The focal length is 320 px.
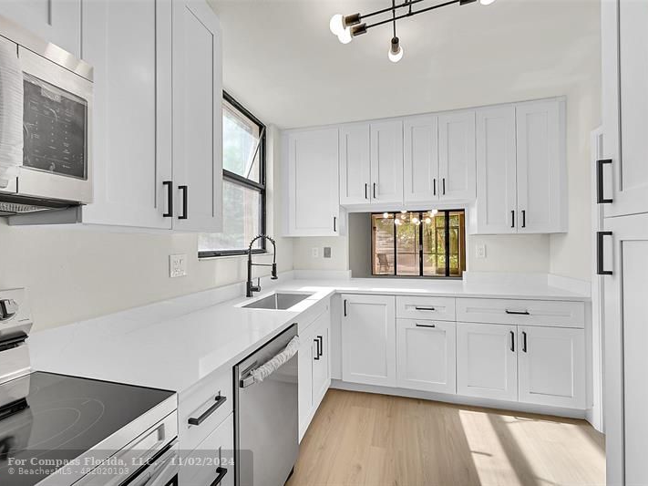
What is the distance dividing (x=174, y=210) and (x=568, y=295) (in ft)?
8.55

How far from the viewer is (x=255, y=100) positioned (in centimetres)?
254

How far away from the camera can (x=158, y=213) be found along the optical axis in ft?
4.02

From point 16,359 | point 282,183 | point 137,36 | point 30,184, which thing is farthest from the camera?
point 282,183

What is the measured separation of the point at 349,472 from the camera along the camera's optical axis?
1781 millimetres

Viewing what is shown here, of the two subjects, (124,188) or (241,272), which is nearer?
(124,188)

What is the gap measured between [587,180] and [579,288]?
0.79 meters

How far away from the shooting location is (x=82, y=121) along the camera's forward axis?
0.84 metres

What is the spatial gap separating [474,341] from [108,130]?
2.58m

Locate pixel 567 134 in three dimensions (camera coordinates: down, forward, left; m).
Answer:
(-0.86, 2.55, -1.93)

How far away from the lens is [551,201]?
260cm

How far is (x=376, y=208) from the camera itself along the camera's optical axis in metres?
3.09

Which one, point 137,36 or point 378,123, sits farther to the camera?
point 378,123

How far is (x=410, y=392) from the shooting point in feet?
8.62

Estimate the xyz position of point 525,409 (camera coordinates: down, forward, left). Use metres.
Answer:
(1.25, 2.40, -1.51)

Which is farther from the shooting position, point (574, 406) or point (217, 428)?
point (574, 406)

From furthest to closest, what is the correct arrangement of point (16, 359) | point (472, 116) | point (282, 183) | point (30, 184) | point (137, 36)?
point (282, 183)
point (472, 116)
point (137, 36)
point (16, 359)
point (30, 184)

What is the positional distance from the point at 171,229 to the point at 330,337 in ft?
5.74

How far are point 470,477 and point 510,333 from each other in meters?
1.05

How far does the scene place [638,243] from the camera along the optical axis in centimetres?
85

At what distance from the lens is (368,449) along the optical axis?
6.51 feet

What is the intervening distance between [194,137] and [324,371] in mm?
1927

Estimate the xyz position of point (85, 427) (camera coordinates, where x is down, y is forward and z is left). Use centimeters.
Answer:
(39, 67, 50)
